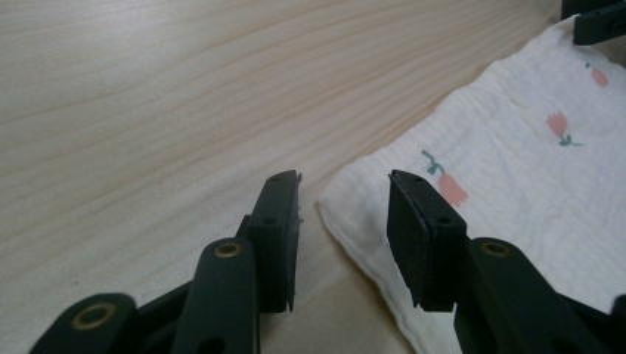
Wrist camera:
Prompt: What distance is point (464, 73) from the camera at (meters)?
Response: About 0.190m from the camera.

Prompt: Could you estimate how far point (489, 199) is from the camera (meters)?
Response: Around 0.146m.

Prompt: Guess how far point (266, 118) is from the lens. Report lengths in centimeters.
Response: Close to 13.2cm.

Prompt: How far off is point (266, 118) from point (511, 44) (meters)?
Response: About 0.198m apart.

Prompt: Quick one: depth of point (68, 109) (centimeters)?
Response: It's roughly 10.9cm from the lens.

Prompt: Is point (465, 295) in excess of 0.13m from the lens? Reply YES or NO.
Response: NO.

